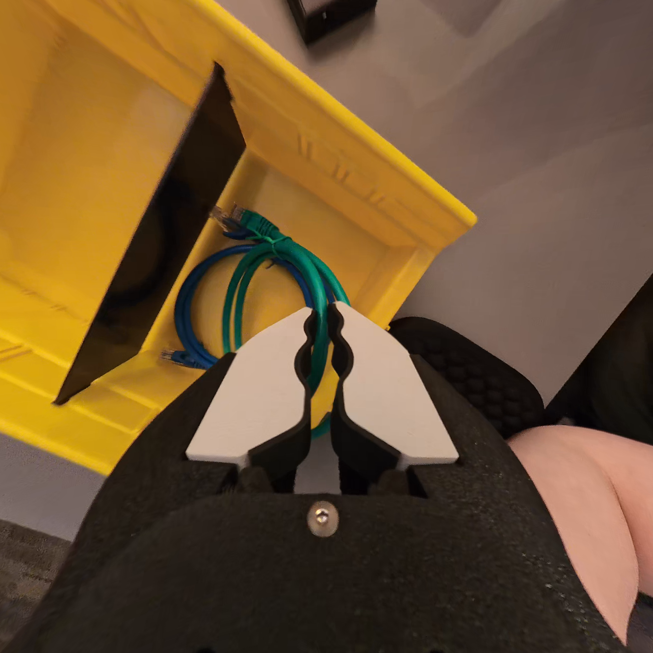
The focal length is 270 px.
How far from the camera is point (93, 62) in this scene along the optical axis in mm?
183

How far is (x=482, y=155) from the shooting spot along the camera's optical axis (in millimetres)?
213

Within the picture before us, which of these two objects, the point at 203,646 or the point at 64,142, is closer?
the point at 203,646

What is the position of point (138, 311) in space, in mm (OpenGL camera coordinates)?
(-127, 11, -186)

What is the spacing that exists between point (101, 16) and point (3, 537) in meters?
1.939

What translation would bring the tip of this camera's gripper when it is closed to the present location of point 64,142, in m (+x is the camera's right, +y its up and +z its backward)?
(-0.184, 0.122, -0.050)

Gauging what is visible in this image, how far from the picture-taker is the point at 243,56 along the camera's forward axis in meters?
0.111

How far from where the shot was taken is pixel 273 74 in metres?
0.111

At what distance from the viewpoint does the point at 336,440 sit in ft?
0.246

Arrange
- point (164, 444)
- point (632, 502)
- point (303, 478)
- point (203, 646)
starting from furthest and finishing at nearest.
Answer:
point (303, 478)
point (632, 502)
point (164, 444)
point (203, 646)

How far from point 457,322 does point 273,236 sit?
0.175 m

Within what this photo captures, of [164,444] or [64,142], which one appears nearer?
[164,444]

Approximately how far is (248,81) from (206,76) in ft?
0.120

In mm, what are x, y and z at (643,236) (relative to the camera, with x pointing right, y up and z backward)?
(271, 77, -234)

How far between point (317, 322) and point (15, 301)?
0.762 ft

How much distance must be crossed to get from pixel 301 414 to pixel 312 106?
124 mm

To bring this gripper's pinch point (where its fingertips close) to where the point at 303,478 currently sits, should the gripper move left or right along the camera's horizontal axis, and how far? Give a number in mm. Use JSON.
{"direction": "left", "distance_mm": 22}

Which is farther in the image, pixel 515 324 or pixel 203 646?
pixel 515 324

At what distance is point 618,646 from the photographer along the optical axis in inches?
1.57

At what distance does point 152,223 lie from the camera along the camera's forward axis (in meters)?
0.144

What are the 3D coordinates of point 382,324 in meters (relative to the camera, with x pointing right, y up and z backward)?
(0.039, 0.001, -0.191)

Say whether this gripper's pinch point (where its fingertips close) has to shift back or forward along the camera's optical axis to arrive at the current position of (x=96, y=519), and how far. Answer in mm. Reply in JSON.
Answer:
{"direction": "back", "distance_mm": 92}

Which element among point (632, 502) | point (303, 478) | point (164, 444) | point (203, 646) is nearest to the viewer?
point (203, 646)

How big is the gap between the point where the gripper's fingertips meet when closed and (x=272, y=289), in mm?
95

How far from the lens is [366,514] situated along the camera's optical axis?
0.050 metres

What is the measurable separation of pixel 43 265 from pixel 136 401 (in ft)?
0.440

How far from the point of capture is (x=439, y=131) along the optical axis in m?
0.207
